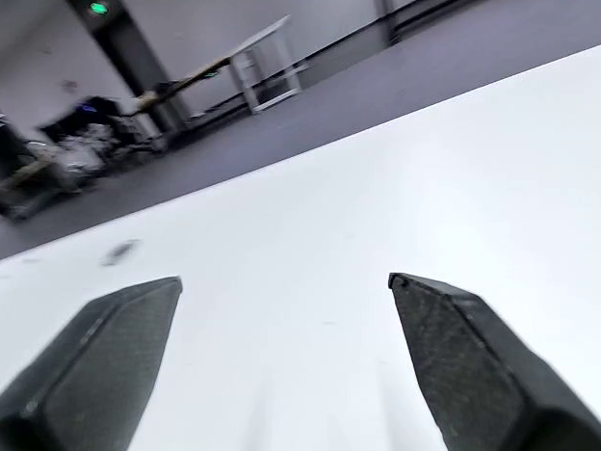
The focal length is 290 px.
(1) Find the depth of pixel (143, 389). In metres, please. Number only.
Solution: 0.073
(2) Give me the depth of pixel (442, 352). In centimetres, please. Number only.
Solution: 7.0
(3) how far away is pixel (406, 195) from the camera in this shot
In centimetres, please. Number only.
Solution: 27.1
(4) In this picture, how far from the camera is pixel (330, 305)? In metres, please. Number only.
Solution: 0.211
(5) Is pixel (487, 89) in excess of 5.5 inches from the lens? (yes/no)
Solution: Yes.
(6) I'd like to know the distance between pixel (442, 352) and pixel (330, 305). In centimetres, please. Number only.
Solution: 14.5
